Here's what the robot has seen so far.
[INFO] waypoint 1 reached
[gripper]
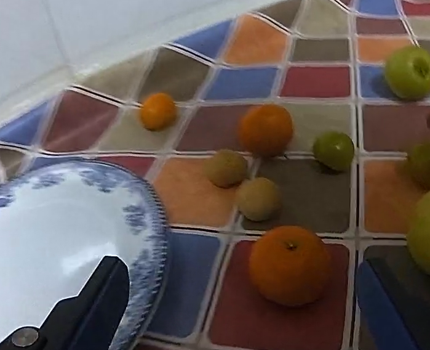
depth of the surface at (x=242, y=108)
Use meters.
0.339 metres
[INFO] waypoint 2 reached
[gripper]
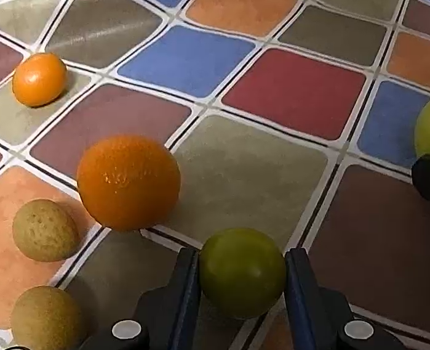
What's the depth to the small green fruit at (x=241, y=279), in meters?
0.106 metres
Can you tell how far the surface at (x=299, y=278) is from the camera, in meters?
0.099 metres
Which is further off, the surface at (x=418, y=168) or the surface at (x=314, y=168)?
the surface at (x=314, y=168)
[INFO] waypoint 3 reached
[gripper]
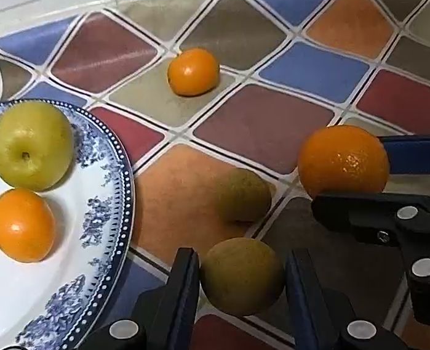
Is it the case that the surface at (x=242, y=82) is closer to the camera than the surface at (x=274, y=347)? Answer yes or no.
no
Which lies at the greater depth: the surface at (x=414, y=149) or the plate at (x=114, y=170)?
the plate at (x=114, y=170)
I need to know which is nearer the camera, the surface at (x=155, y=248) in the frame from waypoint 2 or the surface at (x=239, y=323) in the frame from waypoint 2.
the surface at (x=239, y=323) in the frame from waypoint 2
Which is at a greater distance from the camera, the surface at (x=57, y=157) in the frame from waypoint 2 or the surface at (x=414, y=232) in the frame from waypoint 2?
the surface at (x=57, y=157) in the frame from waypoint 2
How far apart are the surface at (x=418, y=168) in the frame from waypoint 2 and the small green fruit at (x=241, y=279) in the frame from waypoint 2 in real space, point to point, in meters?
0.087 metres
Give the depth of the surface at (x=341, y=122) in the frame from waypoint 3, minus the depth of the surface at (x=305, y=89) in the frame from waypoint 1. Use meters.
-0.114 metres
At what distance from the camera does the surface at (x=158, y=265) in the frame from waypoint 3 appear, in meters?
0.167 metres
